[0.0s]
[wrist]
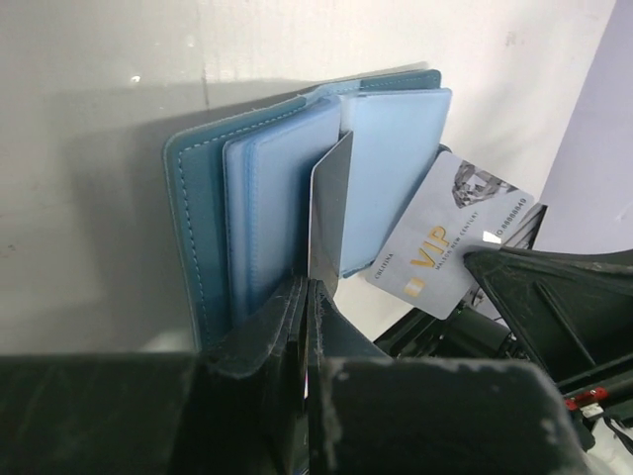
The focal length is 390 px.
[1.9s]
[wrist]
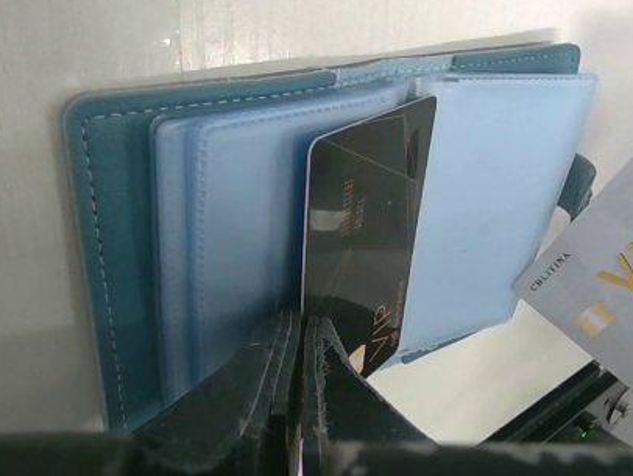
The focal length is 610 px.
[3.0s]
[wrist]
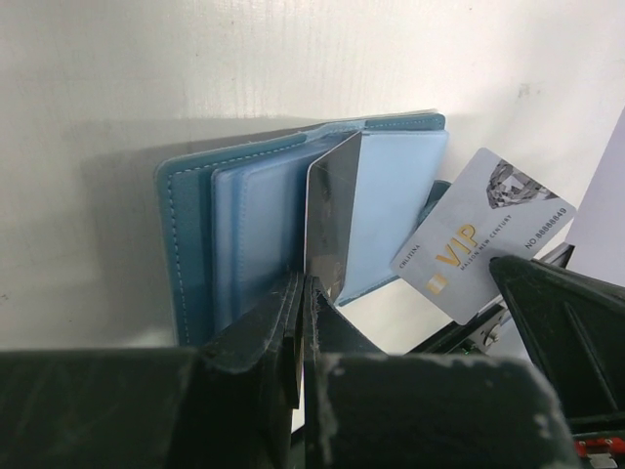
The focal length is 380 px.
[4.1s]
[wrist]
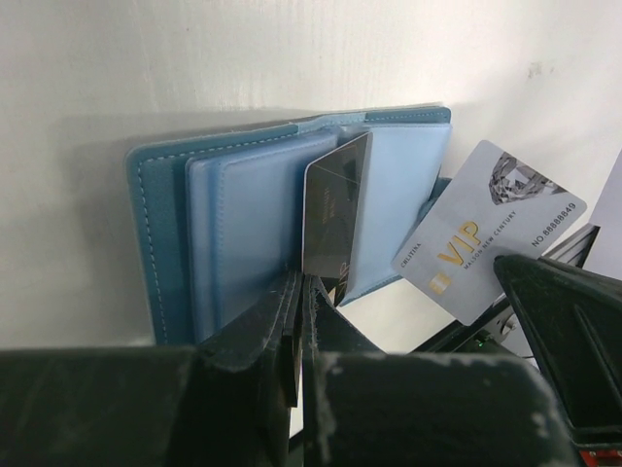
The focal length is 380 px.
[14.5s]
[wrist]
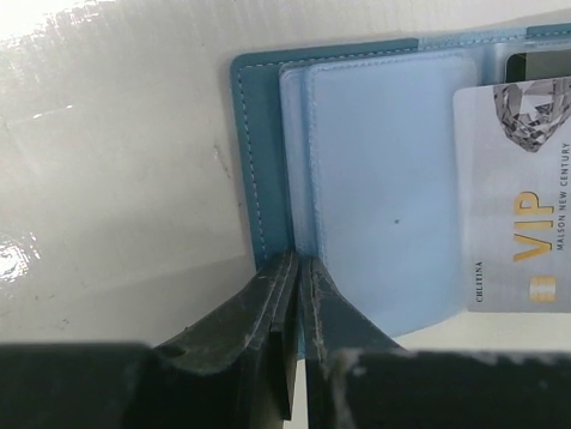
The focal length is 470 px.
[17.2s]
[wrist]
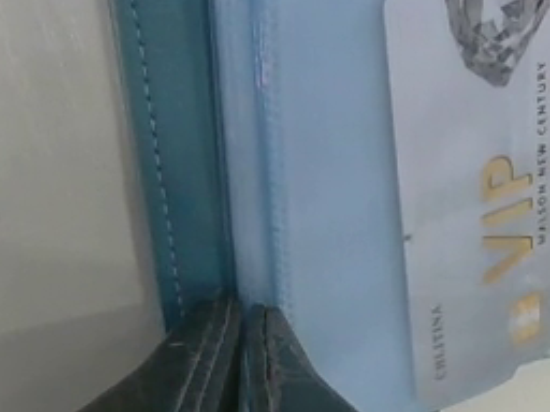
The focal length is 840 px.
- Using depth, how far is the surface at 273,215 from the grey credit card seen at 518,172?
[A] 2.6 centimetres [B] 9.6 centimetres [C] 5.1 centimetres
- C
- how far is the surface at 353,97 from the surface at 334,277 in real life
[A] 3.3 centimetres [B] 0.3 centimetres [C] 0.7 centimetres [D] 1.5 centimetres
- A
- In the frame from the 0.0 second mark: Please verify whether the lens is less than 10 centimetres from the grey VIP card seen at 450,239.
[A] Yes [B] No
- B
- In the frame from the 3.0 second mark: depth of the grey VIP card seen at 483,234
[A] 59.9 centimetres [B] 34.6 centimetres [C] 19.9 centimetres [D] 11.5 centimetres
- C
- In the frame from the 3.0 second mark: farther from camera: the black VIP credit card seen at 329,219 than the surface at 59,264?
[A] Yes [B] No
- A
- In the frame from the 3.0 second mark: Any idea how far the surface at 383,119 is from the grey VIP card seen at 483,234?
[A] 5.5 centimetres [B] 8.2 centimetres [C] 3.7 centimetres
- B
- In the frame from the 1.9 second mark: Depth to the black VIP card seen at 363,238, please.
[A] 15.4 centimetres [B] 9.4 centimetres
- A
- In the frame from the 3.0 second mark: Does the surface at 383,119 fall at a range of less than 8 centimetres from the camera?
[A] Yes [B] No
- B
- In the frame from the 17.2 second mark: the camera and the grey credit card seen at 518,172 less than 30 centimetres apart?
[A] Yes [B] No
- A
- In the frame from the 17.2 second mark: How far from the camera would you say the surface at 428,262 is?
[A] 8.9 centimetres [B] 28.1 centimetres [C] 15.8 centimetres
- C
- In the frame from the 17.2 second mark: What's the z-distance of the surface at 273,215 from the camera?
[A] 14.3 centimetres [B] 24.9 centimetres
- A
